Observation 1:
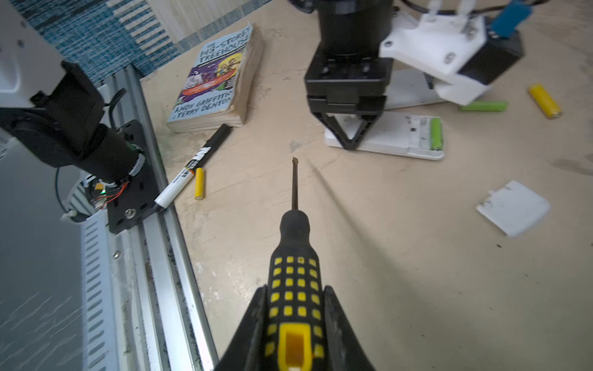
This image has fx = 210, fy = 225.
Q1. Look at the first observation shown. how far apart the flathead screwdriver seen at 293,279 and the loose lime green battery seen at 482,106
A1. roughly 0.294 meters

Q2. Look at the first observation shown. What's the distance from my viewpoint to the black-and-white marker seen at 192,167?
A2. It's 0.289 meters away.

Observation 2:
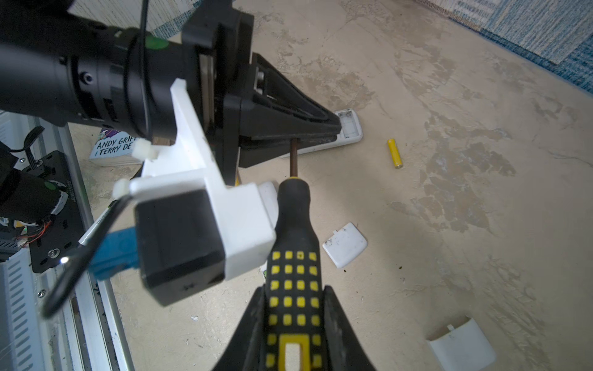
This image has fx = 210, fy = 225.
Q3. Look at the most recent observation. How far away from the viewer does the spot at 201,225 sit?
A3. The depth is 0.078 meters.

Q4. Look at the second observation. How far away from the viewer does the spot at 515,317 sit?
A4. It's about 0.224 meters away.

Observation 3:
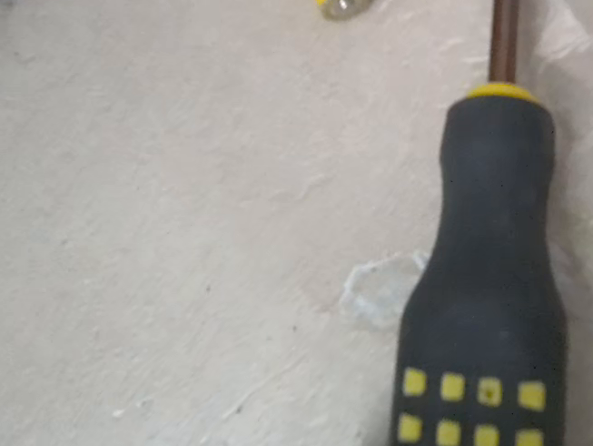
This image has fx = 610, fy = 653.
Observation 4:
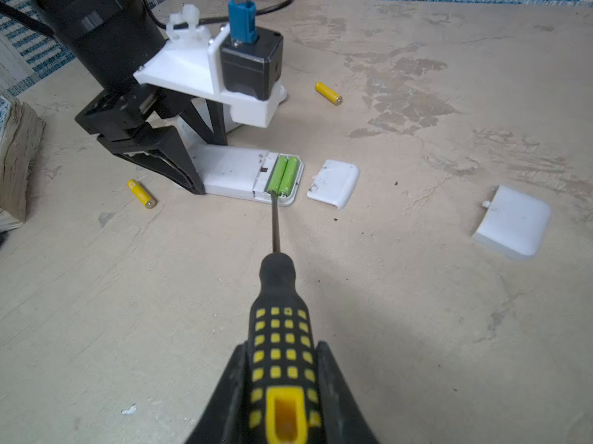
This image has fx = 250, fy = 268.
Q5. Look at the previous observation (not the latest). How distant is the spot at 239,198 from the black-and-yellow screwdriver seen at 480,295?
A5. Just about 0.057 meters.

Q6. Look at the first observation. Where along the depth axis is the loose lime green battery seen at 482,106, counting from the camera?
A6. It's about 0.239 meters away.

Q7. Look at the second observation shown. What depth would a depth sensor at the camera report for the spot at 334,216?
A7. Depth: 0.284 meters.

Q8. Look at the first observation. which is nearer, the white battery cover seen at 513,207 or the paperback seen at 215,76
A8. The white battery cover, it seems.

